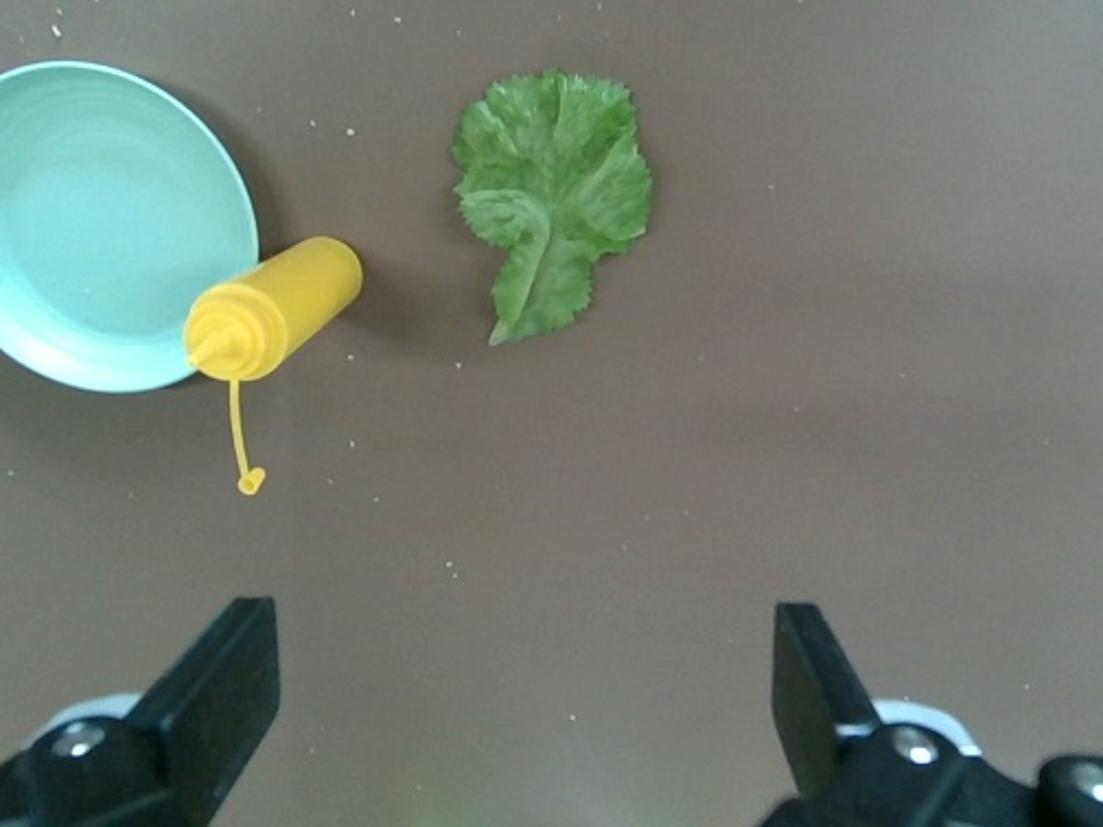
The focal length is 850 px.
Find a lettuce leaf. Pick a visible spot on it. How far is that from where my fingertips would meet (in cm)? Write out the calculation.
Where the fingertips would meet: at (534, 622), depth ≈ 16.4 cm
Lettuce leaf: at (556, 180), depth ≈ 49.9 cm
Forward = object depth - fingertip depth = 49.9 - 16.4 = 33.5 cm
Right of the fingertips ≈ -0.9 cm
Down from the fingertips ≈ -13.9 cm
Total distance = √(forward² + right² + down²) = √(33.5² + (-0.9)² + (-13.9)²) = 36.3 cm
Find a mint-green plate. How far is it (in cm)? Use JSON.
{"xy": [86, 206], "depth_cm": 51.4}
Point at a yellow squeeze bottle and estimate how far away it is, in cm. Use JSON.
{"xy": [250, 320], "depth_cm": 37.9}
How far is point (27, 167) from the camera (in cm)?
50.5
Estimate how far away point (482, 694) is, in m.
0.610
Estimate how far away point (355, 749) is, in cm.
62.6
